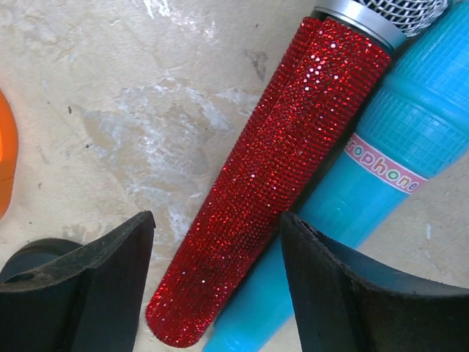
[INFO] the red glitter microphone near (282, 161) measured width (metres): 0.04
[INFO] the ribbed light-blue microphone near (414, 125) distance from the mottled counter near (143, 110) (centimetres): 13
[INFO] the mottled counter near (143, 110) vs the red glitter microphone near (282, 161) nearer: red glitter microphone
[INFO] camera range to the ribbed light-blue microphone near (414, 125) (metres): 0.12
